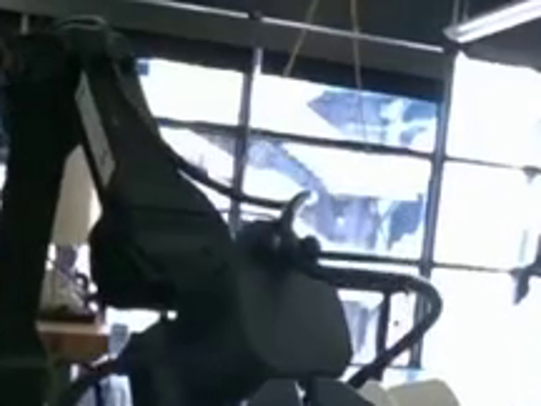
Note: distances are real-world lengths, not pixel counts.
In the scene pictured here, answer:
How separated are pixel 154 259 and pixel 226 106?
4.339 metres

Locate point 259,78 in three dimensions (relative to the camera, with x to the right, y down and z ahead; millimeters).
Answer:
(-71, -694, 4745)

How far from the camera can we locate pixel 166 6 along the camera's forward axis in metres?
4.608

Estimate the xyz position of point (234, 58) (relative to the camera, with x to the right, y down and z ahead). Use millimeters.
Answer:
(-212, -802, 4717)

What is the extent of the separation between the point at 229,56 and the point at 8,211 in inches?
163.96

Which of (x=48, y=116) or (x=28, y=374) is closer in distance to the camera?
(x=48, y=116)

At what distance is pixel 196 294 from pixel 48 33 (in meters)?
0.255

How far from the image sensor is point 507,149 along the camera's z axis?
501.5 centimetres

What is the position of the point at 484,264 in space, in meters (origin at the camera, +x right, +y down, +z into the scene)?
(1.282, 0.376, 4.954)

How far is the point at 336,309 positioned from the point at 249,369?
0.176 feet

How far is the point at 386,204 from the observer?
4888mm

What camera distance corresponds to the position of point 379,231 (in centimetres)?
487.3

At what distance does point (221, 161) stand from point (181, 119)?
0.325 metres

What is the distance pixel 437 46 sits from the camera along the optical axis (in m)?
4.960

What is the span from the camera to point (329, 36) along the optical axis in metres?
4.832

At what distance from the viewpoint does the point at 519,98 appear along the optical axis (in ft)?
16.533

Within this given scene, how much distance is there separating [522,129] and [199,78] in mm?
1965

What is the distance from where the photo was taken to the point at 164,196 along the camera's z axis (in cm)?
45.1

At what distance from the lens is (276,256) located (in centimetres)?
36.7
